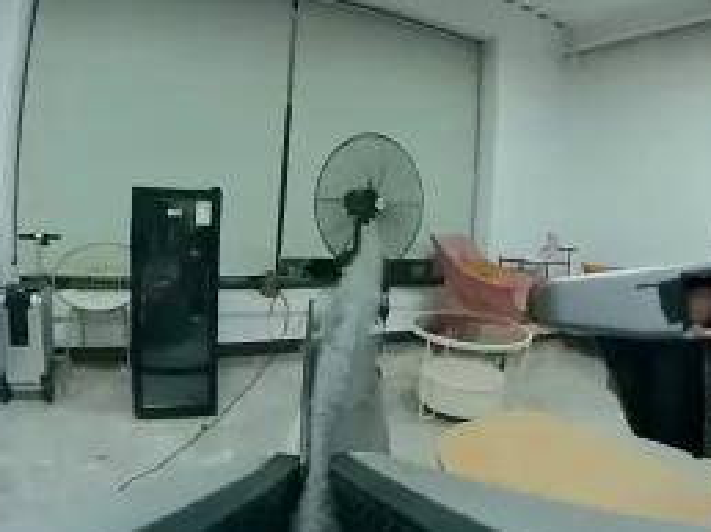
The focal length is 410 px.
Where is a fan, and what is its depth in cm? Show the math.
Position in the image: (367, 186)
Edges: (315, 195), (423, 195)
Span in the image = 423 - 315 = 108 px
Real span ≈ 67.8 cm
Depth = focal length * real span / span in the image = 410 * 67.8 / 108 = 257.4 cm
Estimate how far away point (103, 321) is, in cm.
238.8
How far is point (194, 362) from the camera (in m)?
1.856
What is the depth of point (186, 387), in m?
1.857
